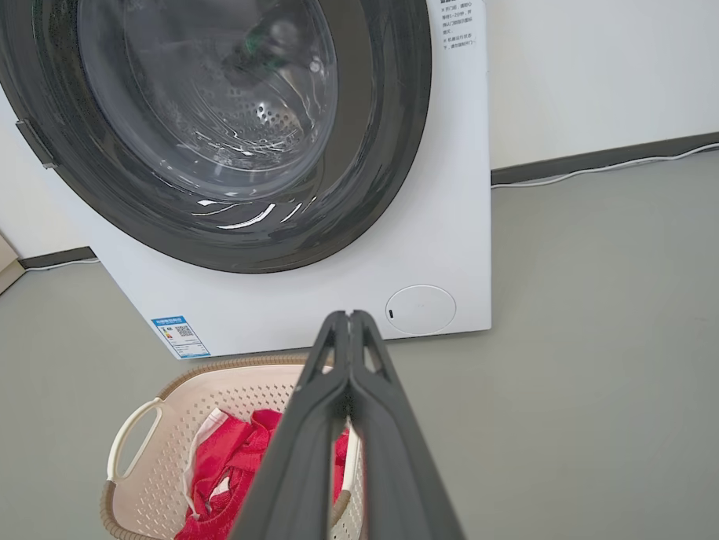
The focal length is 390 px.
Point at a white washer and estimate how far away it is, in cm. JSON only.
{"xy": [250, 106], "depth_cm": 49.8}
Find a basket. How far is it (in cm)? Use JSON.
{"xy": [239, 385], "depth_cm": 59.2}
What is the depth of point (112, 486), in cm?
46.4
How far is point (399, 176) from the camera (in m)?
0.464
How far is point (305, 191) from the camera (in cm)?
49.8
